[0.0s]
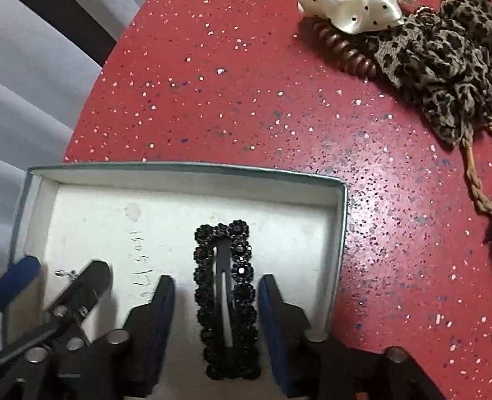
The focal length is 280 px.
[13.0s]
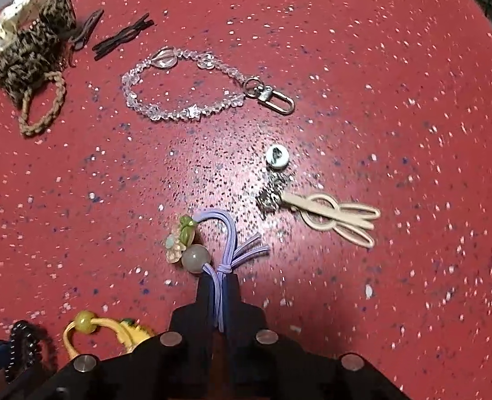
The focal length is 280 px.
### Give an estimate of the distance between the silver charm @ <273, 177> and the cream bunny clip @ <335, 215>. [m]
roughly 0.037 m

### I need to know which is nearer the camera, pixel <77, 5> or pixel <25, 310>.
Pixel <25, 310> is the nearer one.

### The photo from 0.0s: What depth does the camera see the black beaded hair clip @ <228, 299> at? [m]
It's roughly 0.120 m from the lens.

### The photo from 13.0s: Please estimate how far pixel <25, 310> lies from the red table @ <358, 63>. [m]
That's roughly 0.278 m.

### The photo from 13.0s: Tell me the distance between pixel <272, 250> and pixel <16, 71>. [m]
They're about 0.234 m apart.

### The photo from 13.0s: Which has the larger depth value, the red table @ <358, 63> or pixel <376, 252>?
The farther one is the red table @ <358, 63>.

